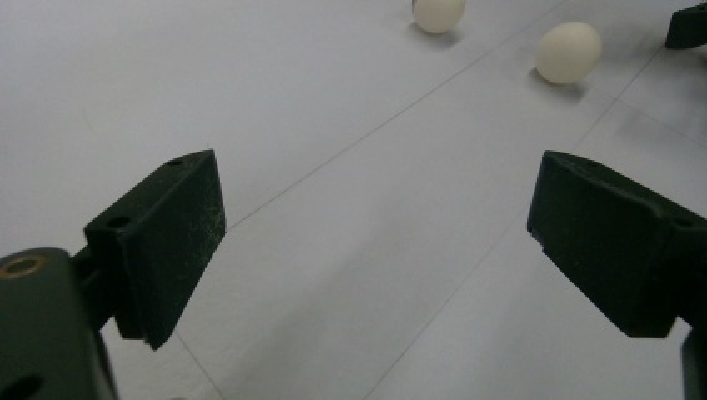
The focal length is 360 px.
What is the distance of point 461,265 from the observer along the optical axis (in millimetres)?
170

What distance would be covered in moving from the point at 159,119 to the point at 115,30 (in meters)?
0.097

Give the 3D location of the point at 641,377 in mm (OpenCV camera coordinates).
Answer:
(119, 73, 148)

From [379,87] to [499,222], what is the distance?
11.7 cm

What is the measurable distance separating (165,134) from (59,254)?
5.76 inches

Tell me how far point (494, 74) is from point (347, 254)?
0.185m

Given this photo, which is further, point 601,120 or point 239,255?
point 601,120

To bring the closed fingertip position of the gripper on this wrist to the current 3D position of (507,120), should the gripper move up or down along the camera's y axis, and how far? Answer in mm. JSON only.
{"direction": "up", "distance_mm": 47}

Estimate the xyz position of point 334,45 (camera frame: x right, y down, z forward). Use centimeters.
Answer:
(-1.4, -11.2, 26.2)

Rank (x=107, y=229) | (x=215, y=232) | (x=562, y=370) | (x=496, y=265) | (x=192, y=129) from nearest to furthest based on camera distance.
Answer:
(x=107, y=229) < (x=215, y=232) < (x=562, y=370) < (x=496, y=265) < (x=192, y=129)

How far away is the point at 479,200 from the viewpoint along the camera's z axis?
0.634 feet

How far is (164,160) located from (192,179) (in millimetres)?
119

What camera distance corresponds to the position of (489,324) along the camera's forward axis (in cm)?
15.4

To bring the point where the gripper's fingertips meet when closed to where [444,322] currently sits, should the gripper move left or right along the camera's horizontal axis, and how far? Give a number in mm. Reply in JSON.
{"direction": "right", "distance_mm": 34}

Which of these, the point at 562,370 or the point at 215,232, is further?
the point at 562,370

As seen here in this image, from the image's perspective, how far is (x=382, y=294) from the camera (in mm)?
157

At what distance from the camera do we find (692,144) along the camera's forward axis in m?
0.240

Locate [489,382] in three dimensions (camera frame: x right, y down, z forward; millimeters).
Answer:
(53, 71, 141)

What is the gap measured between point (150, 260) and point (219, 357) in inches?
3.28

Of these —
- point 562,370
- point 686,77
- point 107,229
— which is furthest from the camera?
point 686,77

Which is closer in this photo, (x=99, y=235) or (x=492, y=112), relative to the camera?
(x=99, y=235)

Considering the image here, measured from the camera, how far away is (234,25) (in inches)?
10.33

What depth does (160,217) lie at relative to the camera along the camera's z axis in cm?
7.2

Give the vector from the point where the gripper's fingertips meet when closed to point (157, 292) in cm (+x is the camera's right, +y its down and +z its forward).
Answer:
(-4.3, 2.3, -3.7)

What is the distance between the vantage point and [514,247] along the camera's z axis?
178mm

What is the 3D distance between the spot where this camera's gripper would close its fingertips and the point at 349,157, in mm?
95

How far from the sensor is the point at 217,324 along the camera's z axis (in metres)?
0.142
